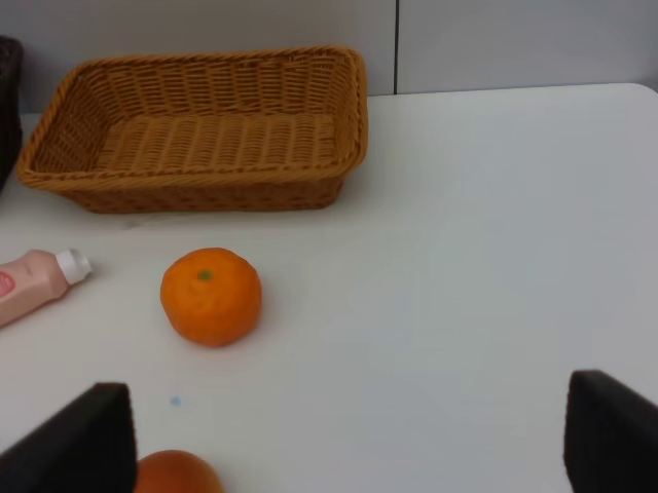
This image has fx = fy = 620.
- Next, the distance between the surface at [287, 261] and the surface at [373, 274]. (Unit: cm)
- Around 7.4 cm.
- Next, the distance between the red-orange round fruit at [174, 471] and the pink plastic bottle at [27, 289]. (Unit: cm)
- Around 21.5 cm.
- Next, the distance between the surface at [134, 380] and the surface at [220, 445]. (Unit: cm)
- Around 8.6 cm.
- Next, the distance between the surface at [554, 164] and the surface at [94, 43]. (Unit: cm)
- Around 47.0 cm.
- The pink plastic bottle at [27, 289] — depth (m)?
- 0.470 m.
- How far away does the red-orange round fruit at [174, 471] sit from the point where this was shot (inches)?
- About 13.3 in from the camera.
